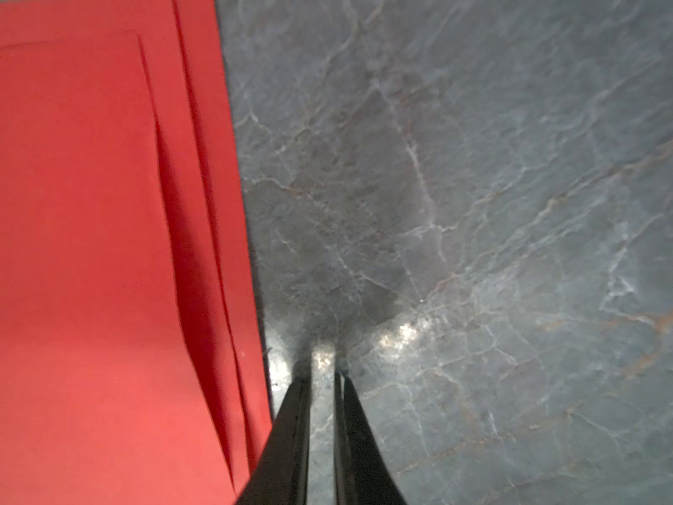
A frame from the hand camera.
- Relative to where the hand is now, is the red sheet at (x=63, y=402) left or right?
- Left.
